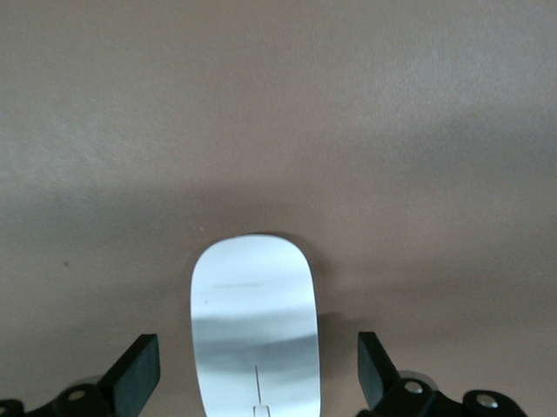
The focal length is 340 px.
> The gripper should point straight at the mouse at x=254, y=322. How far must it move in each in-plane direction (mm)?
2 mm left, 10 mm up
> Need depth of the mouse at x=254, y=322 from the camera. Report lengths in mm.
160 mm
